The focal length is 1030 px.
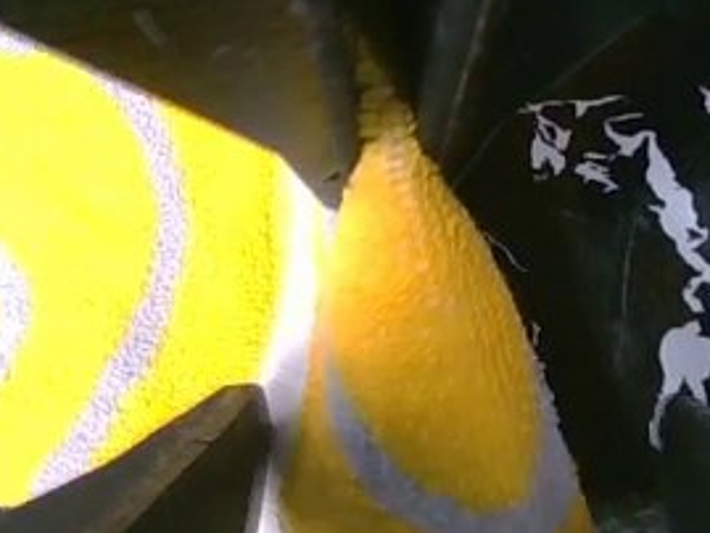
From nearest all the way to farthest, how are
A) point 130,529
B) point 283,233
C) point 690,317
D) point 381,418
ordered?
point 130,529 < point 381,418 < point 690,317 < point 283,233

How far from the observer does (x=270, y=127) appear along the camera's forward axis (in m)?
0.099

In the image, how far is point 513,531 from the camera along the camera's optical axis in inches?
4.68

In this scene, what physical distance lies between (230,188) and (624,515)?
8.9 cm

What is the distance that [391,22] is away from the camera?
110 mm

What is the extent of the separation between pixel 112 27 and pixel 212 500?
0.224ft

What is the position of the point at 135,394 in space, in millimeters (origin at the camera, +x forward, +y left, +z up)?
(195, 40, -24)

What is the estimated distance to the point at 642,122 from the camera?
16.1 cm

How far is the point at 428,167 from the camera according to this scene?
0.114 m

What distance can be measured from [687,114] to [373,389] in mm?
73

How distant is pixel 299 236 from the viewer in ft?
0.572

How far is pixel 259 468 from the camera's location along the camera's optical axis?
15.4 centimetres

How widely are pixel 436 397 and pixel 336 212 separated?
2.5 cm

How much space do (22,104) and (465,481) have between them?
0.447ft

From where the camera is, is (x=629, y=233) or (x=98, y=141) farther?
(x=98, y=141)

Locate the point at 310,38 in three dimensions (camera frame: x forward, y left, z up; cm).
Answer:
(8.0, 0.3, 1.7)

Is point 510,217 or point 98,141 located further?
point 98,141

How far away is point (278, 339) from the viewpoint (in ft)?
0.591

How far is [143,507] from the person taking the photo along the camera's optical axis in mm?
102

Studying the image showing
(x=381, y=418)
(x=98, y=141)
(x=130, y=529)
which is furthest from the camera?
(x=98, y=141)

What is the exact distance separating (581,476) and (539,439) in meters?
0.047

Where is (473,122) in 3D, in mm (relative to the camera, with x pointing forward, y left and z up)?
(105, -12, 15)

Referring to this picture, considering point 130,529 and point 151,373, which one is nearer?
point 130,529
